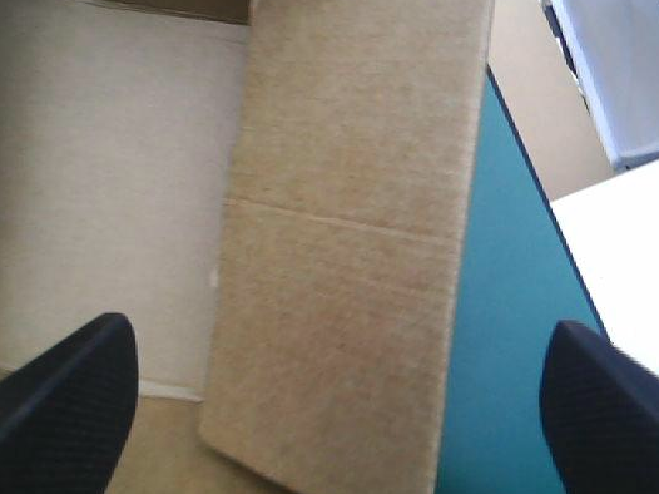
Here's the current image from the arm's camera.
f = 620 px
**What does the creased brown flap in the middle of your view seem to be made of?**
Cardboard

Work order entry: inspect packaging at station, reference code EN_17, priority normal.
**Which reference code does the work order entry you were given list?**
The work order lists reference code EN_17.

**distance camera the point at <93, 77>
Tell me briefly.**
Depth: 29.5 cm.

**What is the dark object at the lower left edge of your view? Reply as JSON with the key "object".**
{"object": "gripper finger"}

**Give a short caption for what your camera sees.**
Open brown box on a teal surface

